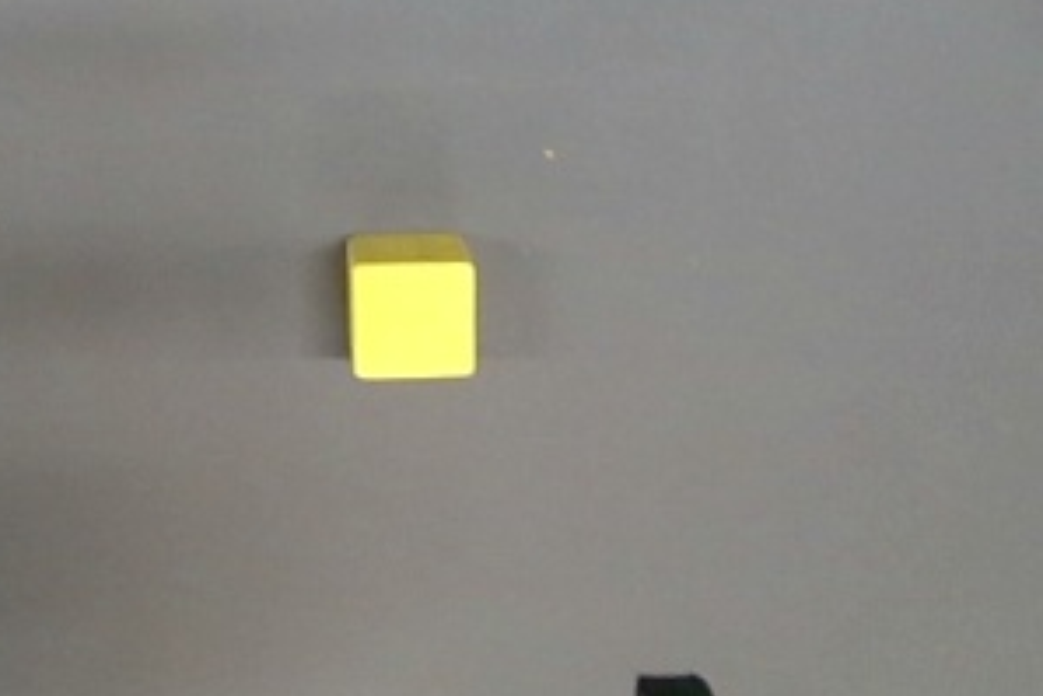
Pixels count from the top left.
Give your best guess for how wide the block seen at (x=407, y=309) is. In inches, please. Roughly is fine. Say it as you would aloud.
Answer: Two inches.
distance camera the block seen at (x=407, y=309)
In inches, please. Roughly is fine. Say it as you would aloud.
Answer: Twenty-two inches.
